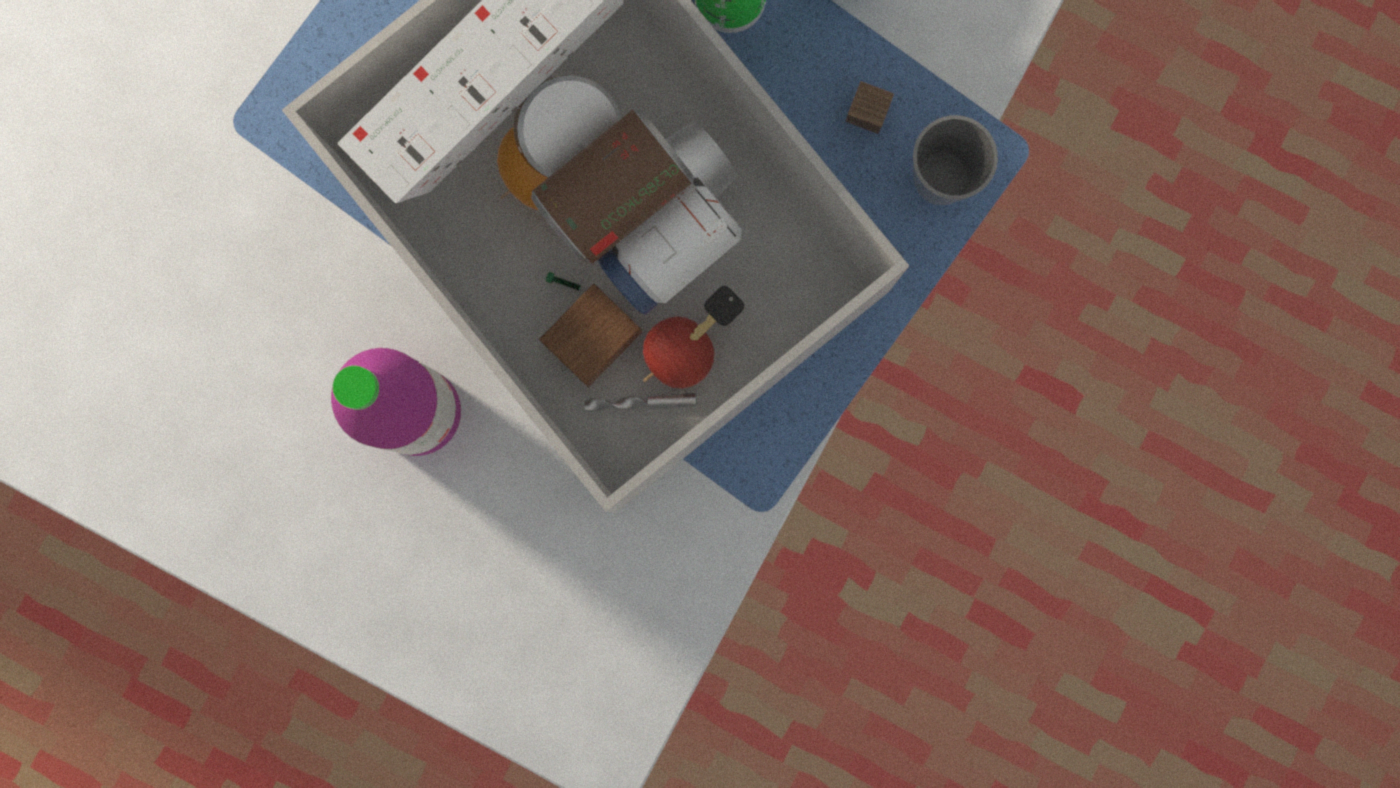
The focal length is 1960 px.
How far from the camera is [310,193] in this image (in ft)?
5.523

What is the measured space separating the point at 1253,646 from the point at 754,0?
4.358ft

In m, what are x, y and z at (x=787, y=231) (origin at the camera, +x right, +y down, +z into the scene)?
(0.075, -0.139, 1.677)

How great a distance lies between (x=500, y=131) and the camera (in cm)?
168.3

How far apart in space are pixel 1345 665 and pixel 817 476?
2.391 ft

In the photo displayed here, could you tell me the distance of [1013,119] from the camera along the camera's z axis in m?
2.596

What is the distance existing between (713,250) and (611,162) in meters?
0.113

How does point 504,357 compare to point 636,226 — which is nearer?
point 636,226

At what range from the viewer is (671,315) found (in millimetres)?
1672

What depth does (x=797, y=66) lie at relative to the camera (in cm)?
168.9

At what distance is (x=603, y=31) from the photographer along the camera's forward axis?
66.49 inches

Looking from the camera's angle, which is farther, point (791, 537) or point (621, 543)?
point (791, 537)

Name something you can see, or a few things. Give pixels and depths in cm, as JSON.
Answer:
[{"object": "bottle", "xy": [395, 403], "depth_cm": 144.2}, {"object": "can", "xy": [561, 121], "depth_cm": 156.4}]

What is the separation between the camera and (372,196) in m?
1.680

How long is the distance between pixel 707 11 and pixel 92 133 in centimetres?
54.0

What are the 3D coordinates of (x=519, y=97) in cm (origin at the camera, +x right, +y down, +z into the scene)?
(-13.9, -22.9, 151.0)

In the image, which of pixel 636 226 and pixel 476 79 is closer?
pixel 476 79

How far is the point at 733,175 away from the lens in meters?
1.628
